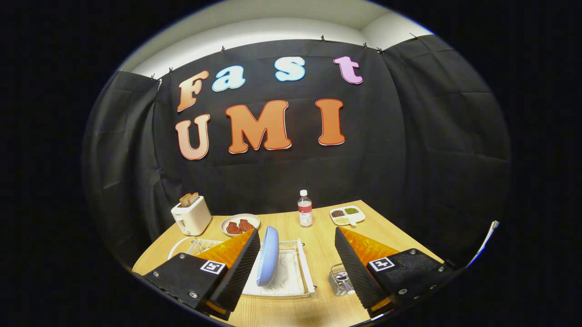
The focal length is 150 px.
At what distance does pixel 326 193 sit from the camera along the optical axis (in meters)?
0.801

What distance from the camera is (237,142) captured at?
73.5 cm

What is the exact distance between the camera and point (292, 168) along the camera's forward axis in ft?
2.527

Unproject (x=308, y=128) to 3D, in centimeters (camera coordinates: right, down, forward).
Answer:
(6.9, -24.0, 73.8)

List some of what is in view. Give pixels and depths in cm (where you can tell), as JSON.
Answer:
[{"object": "small wire basket", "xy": [340, 279]}, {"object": "white toaster", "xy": [191, 216], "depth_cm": 47.9}, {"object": "white dish rack", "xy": [303, 270]}, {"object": "water bottle", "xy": [305, 209]}, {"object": "light blue plate", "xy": [268, 255]}]

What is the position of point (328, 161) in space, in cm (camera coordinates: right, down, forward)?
(17.8, -5.1, 77.2)

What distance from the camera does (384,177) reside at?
0.791 m

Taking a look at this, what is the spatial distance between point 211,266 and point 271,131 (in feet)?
2.420

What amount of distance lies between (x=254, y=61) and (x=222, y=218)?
3.463 feet

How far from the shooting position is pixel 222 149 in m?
0.738

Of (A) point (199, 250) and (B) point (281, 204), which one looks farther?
(B) point (281, 204)

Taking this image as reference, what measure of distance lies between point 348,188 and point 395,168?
0.344 meters

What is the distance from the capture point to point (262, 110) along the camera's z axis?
2.331 feet

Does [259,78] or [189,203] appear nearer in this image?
[189,203]

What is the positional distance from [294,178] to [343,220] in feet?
1.157

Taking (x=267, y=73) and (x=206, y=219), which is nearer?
(x=206, y=219)

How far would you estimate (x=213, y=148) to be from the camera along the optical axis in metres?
0.735

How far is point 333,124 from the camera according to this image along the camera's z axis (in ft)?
2.424
